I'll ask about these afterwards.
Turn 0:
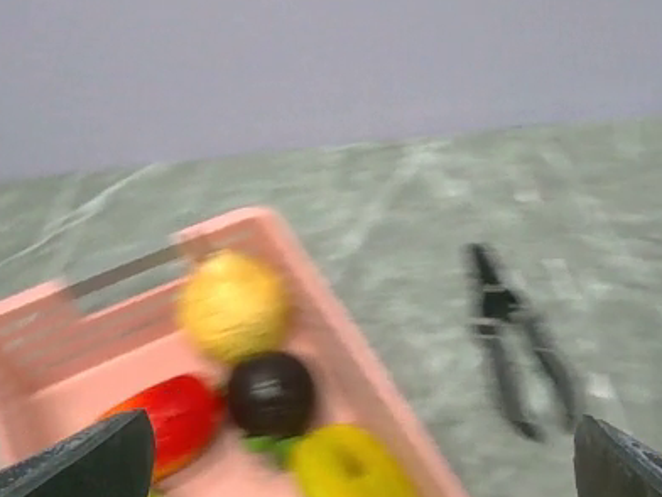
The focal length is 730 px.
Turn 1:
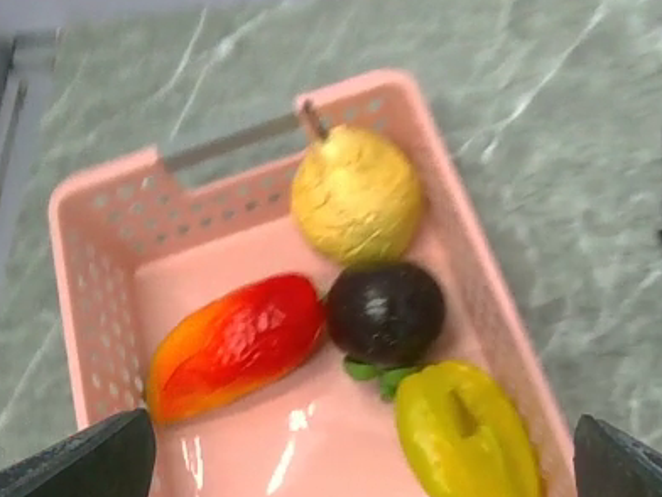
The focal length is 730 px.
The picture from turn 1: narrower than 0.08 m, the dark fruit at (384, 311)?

yes

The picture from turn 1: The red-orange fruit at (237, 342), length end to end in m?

about 0.108 m

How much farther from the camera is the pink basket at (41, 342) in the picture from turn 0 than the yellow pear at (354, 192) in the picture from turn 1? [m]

0.097 m

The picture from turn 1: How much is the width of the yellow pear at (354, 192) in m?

about 0.074 m

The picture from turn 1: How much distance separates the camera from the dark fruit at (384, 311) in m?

about 0.371 m

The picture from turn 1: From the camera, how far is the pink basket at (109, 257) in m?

about 0.427 m

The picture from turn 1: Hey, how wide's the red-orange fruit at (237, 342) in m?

about 0.053 m

